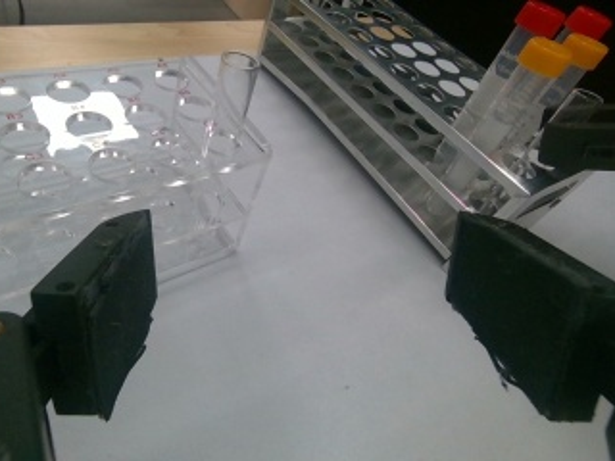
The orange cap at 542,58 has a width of 0.022m.
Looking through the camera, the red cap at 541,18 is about 0.214m away.
